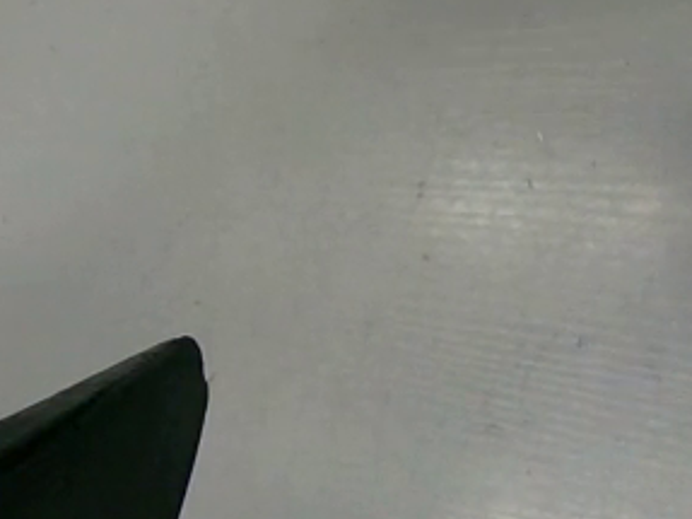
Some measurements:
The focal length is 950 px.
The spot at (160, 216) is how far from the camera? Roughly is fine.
Roughly 38cm.

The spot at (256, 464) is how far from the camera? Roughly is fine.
Roughly 33cm.

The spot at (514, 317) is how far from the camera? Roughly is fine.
Roughly 27cm.

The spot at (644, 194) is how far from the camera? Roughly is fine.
Roughly 25cm.

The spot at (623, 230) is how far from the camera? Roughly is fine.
Roughly 26cm.

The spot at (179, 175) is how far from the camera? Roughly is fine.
Roughly 37cm.

